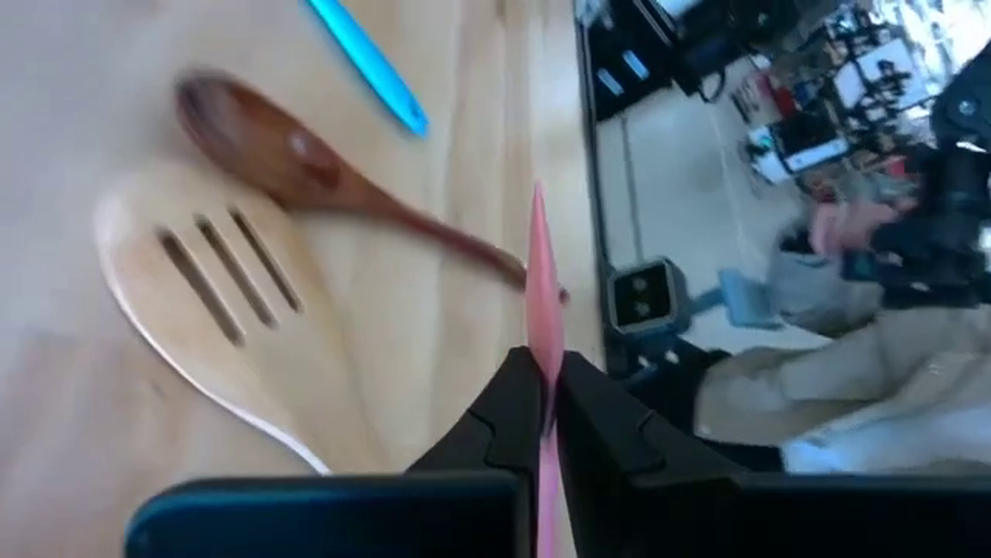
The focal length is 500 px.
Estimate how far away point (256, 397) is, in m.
0.164
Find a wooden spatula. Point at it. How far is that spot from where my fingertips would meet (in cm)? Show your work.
Where the fingertips would meet: at (546, 371), depth ≈ 11.0 cm
Wooden spatula: at (211, 273), depth ≈ 16.3 cm
Ahead = object depth - fingertip depth = 16.3 - 11.0 = 5.3 cm
Right of the fingertips ≈ -10.5 cm
Down from the fingertips ≈ -2.2 cm
Distance = √(ahead² + right² + down²) = √(5.3² + (-10.5)² + (-2.2)²) = 12.0 cm
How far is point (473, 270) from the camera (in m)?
0.262
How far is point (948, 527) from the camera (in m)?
0.036
